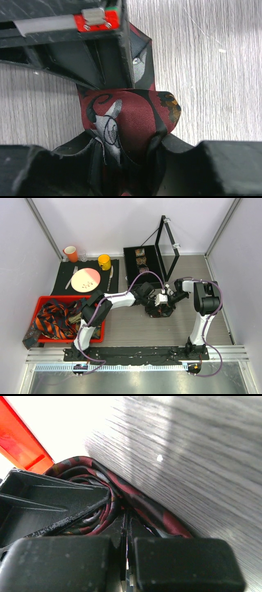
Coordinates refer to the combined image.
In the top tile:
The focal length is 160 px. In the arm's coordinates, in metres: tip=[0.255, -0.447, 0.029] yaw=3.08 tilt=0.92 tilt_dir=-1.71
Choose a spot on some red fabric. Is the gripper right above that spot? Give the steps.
Red fabric: at (131, 116)
Going straight down, the gripper lands at: (127, 118)
Offset right in the image ~ -0.002 m
Offset up in the image ~ 0.006 m
Image right, in the arm's axes = (cos(yaw), sin(yaw)) = (cos(3.08), sin(3.08)) = (-0.998, 0.062)
Image up, in the arm's axes = (-sin(yaw), cos(yaw)) = (-0.062, -0.998)
Move = offset right * image right + offset up * image up = -0.002 * (-0.998, 0.062) + 0.006 * (-0.062, -0.998) = (0.002, -0.006) m
Target = tip + move = (0.255, -0.447) + (0.002, -0.006) = (0.257, -0.453) m
Length of the move = sqrt(0.002**2 + (-0.006)**2) = 0.006 m
Lined up (within 0.02 m)? 0.006 < 0.02, so yes
